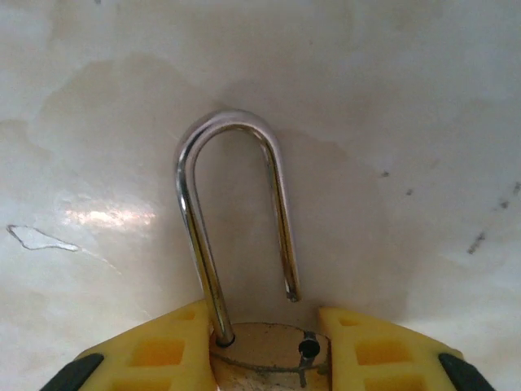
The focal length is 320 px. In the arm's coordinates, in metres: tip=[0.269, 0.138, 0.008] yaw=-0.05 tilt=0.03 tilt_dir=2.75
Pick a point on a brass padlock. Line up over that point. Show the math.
Brass padlock: pixel (264, 349)
Where the gripper would land: (262, 319)
Offset right in the image ≈ 0.001 m
Offset up in the image ≈ 0.008 m, ignoring height (the point only appears below the landing spot because of the viewpoint)
Image right, in the arm's axes = (cos(yaw), sin(yaw)) = (cos(-0.05), sin(-0.05)) = (0.999, -0.050)
Image up, in the arm's axes = (-sin(yaw), cos(yaw)) = (0.050, 0.999)
Move = offset right × image right + offset up × image up = 0.001 × (0.999, -0.050) + 0.008 × (0.050, 0.999) = (0.001, 0.008) m
Goal = tip + move = (0.269, 0.138) + (0.001, 0.008) = (0.270, 0.146) m
Length of the move = √(0.001² + 0.008²) = 0.008 m
Lined up before moving (within 0.02 m)? 0.008 < 0.02, so yes
